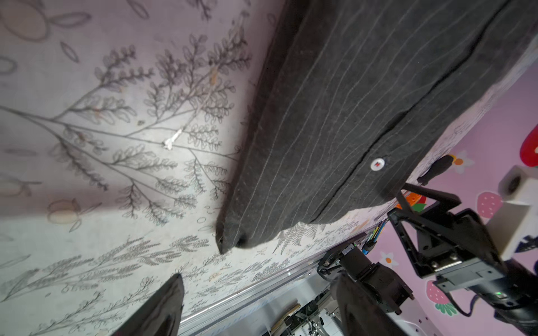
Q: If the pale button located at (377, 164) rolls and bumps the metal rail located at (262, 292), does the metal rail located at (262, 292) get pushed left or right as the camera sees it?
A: Left.
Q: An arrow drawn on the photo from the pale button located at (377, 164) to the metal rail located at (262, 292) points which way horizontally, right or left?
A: Left.
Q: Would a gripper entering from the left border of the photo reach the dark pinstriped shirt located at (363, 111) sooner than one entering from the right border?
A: No.
